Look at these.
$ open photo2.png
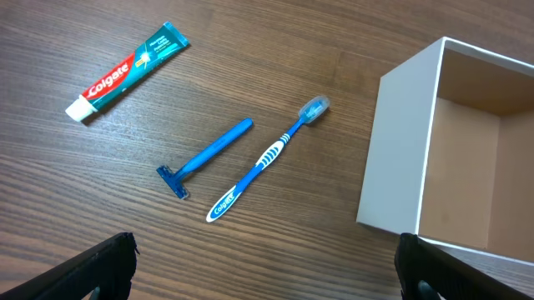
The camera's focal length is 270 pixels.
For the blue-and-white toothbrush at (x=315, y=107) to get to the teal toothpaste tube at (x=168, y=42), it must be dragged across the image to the left.
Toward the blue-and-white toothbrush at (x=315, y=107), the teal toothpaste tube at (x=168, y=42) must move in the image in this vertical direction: down.
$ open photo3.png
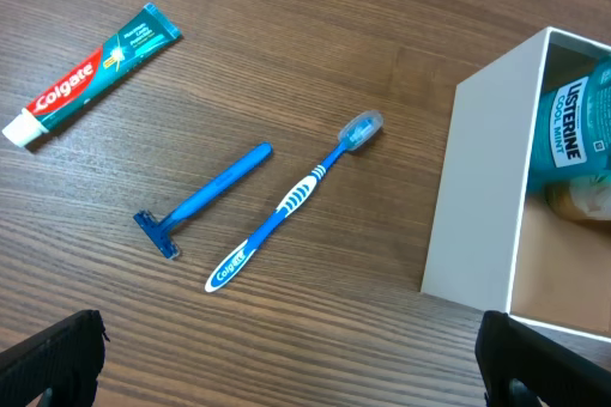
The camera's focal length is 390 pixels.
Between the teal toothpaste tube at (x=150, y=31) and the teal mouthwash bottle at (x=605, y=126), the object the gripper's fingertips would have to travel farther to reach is the teal toothpaste tube.
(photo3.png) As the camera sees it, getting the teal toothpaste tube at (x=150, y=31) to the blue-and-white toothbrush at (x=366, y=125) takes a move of 16.6 centimetres right, 7.0 centimetres down and 0.8 centimetres forward.
